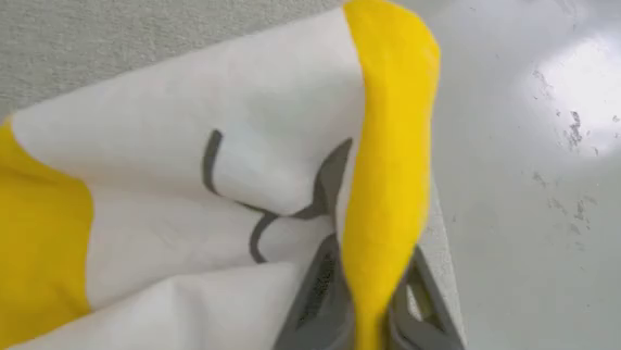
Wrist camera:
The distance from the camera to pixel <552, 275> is 94 cm.
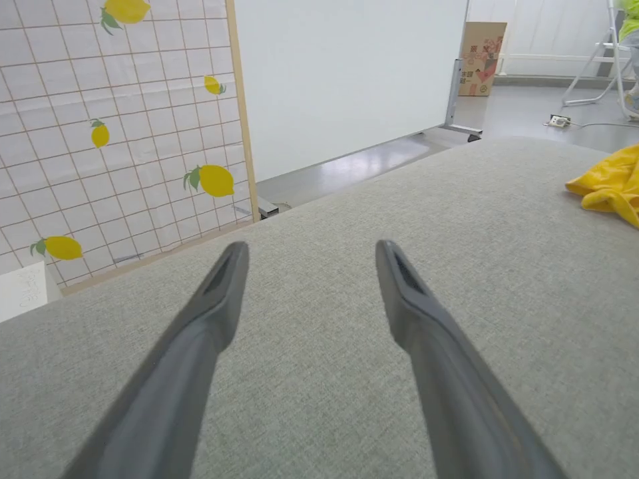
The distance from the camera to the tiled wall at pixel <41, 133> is 49 cm.
